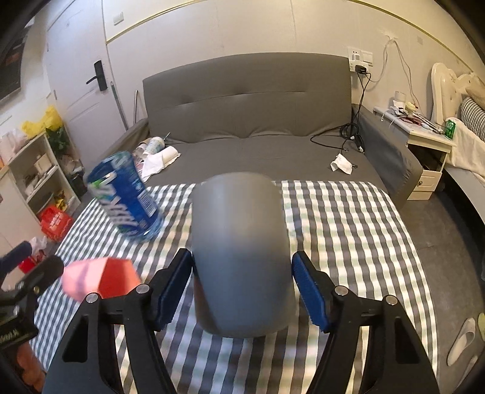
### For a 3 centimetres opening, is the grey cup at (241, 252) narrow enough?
No

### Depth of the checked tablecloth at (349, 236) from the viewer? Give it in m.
About 0.194 metres

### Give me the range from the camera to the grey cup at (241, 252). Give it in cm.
About 9.4 centimetres

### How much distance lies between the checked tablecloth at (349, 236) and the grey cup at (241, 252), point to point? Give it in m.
About 0.162 metres

